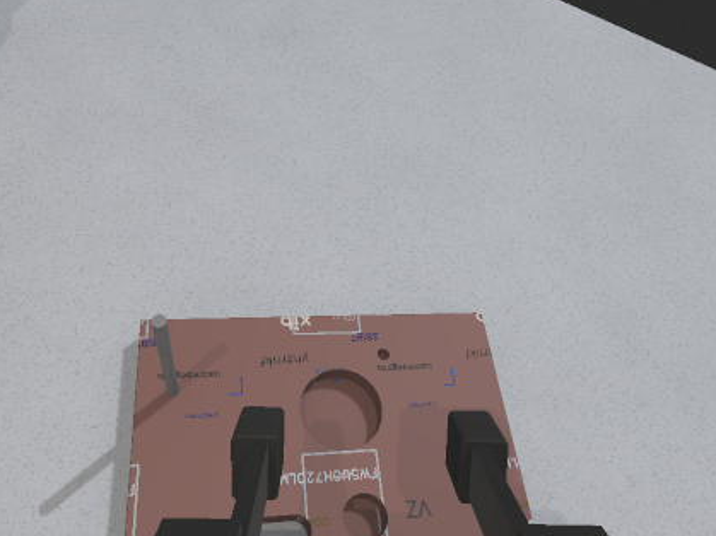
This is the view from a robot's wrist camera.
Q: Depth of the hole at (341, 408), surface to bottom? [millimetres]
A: 10 millimeters
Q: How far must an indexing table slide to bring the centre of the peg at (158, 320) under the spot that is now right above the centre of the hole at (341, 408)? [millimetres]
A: 68 millimeters
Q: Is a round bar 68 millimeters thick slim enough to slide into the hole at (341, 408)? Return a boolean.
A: False
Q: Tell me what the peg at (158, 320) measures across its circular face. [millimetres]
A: 5 millimeters
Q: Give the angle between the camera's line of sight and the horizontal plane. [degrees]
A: 57 deg
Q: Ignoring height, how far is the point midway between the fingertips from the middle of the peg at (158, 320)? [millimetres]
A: 72 millimeters
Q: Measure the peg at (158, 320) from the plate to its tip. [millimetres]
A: 64 millimeters
